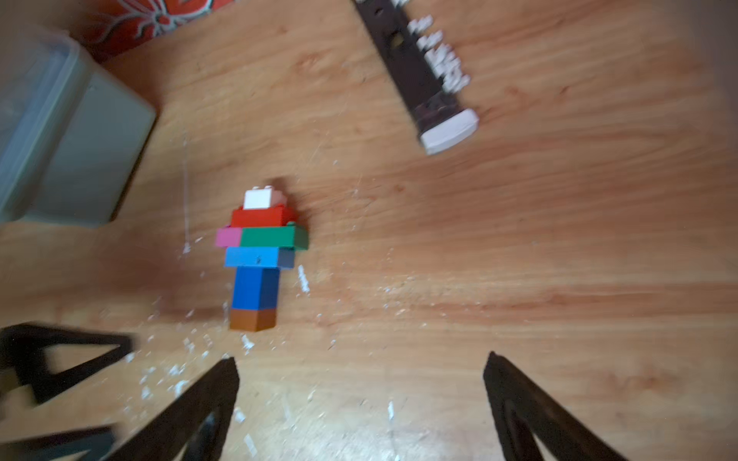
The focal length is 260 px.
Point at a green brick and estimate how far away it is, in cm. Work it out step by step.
Pixel: (290, 236)
Edges: (242, 234), (308, 238)
Apparent span = √((308 − 242)² + (238 − 234)²) = 66 px
True span ≈ 6.8 cm
Distance from the camera = focal length × true span / apparent span = 260 × 6.8 / 66 = 26.8 cm
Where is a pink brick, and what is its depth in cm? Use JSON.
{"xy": [229, 234], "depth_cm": 27.4}
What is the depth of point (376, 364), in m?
0.237
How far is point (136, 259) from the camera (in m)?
0.355
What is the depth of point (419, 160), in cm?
26.7
